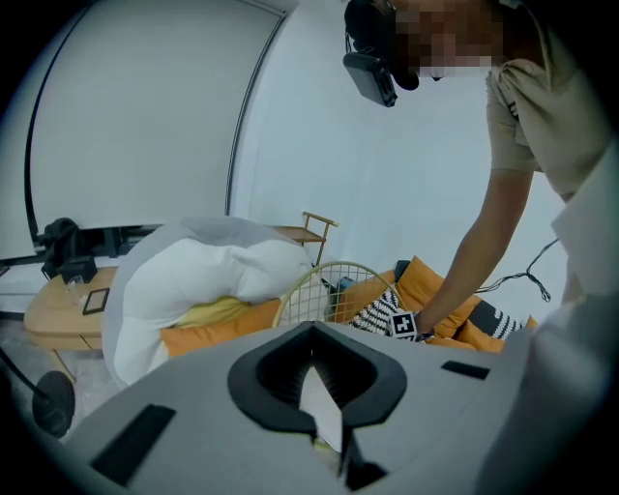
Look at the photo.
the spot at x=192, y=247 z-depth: 29.7 cm.
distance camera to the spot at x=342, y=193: 136.2 cm.
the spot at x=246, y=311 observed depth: 43.1 cm.
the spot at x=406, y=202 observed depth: 102.0 cm.
